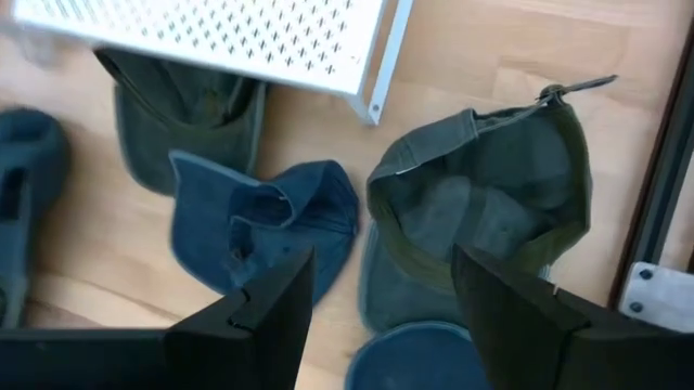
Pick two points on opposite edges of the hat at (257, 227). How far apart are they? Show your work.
Real size ≈ 22.1 cm
Edge pixels: (173, 222), (355, 233)
Size in the image = sqrt((355 - 173)^2 + (233 - 222)^2) = 182 px
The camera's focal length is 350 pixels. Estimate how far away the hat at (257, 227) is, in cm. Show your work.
Depth = focal length * real size / size in the image = 350 * 22.1 / 182 = 42.5 cm
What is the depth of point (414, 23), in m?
0.376
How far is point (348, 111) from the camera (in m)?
0.389
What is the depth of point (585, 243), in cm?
34.1
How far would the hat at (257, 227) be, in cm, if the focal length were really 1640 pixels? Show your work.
Depth = focal length * real size / size in the image = 1640 * 22.1 / 182 = 199.1 cm
